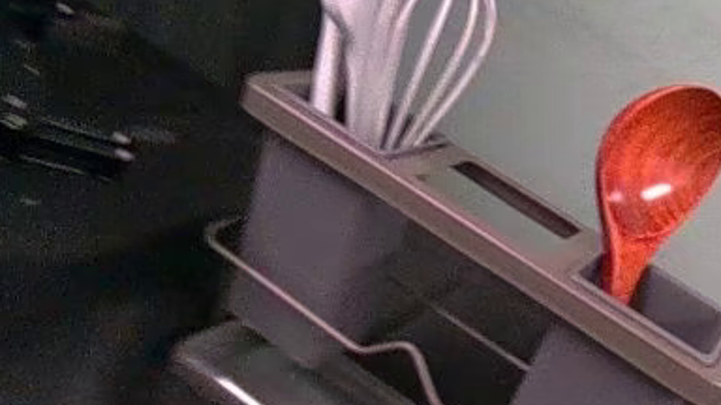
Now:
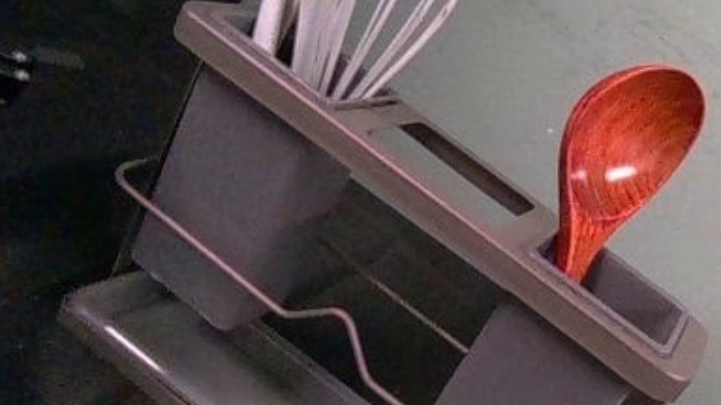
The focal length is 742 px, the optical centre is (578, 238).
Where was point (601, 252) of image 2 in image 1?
[647, 267]
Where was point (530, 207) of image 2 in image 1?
[575, 230]
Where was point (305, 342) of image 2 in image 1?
[384, 374]
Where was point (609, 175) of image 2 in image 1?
[646, 194]
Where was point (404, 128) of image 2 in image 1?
[455, 168]
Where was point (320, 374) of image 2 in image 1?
[401, 402]
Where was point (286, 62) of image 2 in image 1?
[341, 121]
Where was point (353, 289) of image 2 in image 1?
[424, 321]
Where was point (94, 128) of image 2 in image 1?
[192, 192]
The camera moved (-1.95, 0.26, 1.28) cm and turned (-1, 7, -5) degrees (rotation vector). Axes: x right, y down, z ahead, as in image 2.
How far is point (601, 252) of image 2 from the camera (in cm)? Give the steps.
Same point in image 1: (647, 267)
Lens distortion: small
With the camera's turn undone = (647, 267) rotated by (1, -7, 5) degrees = (554, 256)
Disparity in x = 554 - 601 = -47 px
Pixels from centre = 554 - 578 = -24 px
Depth = (focal length * move right - pixels from centre * move ahead) / disparity = (742 * (-1.95) - (-24) * 1.28) / (-47) = (-1446.9 - (-30.72)) / (-47) = -1416.18 / (-47) = 30.1 cm
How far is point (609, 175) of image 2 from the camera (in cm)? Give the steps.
Same point in image 1: (646, 194)
Lens distortion: small
With the camera's turn undone = (646, 194) rotated by (1, -7, 5) degrees = (559, 183)
Disparity in x = 559 - 609 = -50 px
Pixels from centre = 559 - 578 = -19 px
Depth = (focal length * move right - pixels from centre * move ahead) / disparity = (742 * (-1.95) - (-19) * 1.28) / (-50) = (-1446.9 - (-24.32)) / (-50) = -1422.58 / (-50) = 28.5 cm
